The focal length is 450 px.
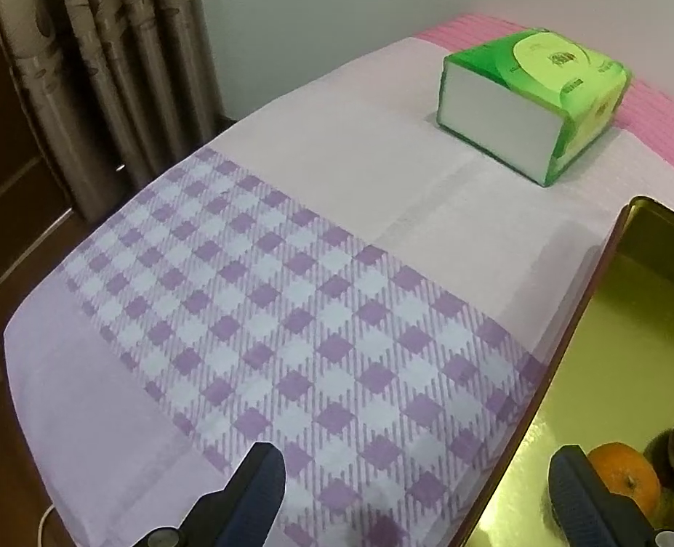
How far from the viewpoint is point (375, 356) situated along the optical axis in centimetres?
20.3

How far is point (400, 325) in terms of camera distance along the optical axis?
0.212m

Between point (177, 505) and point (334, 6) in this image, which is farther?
point (334, 6)

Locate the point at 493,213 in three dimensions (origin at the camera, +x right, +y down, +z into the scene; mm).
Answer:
(92, -37, 255)

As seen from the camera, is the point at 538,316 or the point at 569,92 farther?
the point at 569,92

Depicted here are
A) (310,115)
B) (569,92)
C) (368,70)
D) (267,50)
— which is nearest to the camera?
(569,92)

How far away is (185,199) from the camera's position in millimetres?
280

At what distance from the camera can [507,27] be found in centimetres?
44.3

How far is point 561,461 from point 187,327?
0.189 meters

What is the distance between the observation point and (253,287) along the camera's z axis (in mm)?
234

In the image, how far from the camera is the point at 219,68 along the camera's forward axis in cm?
96.3

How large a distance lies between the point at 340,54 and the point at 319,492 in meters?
0.694

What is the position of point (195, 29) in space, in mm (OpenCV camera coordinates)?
(-339, -555, 874)

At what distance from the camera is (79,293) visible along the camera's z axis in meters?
0.244

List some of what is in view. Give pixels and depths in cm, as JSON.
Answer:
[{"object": "purple-checked tablecloth", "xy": [297, 319], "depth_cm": 22.0}, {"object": "green tissue pack", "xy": [534, 104], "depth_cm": 24.1}]

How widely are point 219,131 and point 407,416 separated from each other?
3.485ft

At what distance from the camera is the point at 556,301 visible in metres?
0.214

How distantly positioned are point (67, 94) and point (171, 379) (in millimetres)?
849
